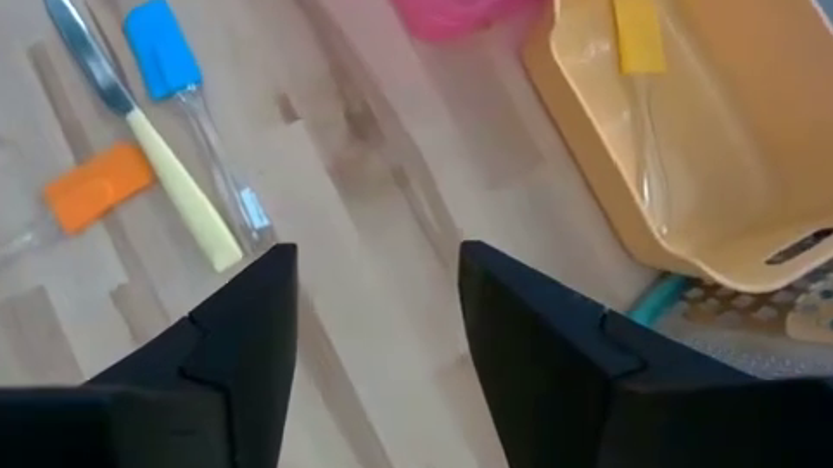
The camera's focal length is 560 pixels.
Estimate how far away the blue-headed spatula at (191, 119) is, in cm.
34.5
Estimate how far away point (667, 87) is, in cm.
37.5
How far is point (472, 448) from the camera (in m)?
0.32
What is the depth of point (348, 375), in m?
0.32
